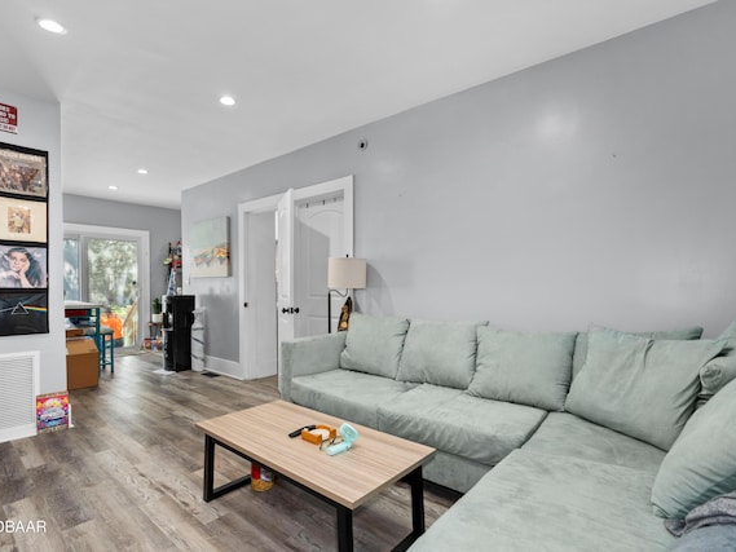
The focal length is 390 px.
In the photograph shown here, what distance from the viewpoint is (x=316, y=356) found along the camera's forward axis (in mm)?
2988

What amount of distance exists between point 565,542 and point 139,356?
6538mm

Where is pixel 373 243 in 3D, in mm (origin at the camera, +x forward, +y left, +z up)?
(3421, -42, 287)

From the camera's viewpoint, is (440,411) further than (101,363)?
No

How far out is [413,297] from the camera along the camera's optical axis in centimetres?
316

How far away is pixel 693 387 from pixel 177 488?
8.36 ft

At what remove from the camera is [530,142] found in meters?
2.60

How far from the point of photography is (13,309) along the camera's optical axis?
2799 millimetres

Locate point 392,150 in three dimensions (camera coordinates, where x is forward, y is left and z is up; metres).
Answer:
(3.29, -0.21, 1.06)

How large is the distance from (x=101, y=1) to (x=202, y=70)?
2.30ft

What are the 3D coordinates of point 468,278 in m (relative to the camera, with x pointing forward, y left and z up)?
(2.87, -0.74, -0.02)

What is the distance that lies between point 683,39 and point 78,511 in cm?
401

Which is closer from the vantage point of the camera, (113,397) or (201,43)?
(201,43)

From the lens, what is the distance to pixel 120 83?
2.70 meters

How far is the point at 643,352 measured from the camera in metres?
1.82

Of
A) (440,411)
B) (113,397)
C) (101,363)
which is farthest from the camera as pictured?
(101,363)

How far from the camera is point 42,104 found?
2.95 m

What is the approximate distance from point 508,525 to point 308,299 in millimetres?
3282

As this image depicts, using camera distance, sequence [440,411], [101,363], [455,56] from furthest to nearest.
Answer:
[101,363] > [455,56] > [440,411]

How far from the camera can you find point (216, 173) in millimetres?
4954

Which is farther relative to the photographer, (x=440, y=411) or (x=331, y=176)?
(x=331, y=176)

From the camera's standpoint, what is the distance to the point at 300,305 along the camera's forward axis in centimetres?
415

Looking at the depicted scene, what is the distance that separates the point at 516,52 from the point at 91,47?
260 centimetres
